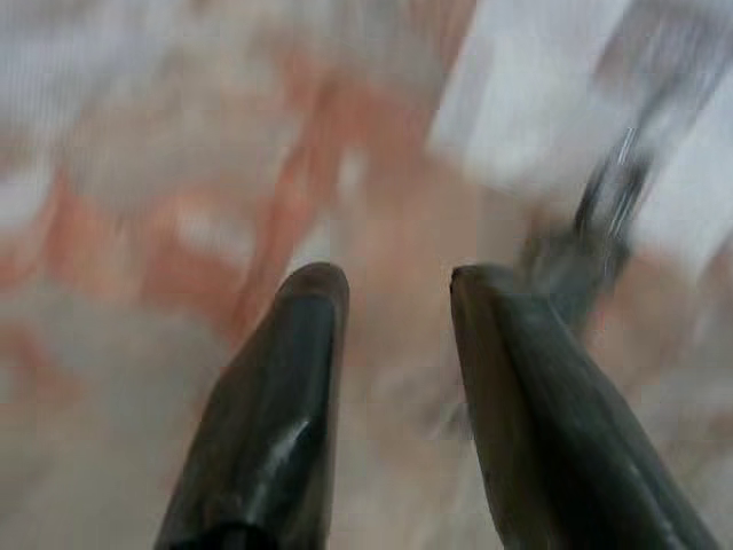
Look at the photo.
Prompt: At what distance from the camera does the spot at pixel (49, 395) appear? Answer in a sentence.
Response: The spot at pixel (49, 395) lies at roughly 15.2 cm from the camera.

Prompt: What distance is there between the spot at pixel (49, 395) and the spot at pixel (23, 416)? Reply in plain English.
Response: Straight-line distance, the spot at pixel (49, 395) to the spot at pixel (23, 416): 1.1 cm.

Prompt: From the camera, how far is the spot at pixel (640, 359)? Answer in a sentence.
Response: The range from the camera to the spot at pixel (640, 359) is 16.2 cm.

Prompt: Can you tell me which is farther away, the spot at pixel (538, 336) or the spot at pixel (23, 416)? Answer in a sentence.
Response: Given the spot at pixel (538, 336) and the spot at pixel (23, 416), the farther one from the lens is the spot at pixel (23, 416).

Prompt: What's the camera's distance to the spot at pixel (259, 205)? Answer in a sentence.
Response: The distance between the lens and the spot at pixel (259, 205) is 13.9 cm.

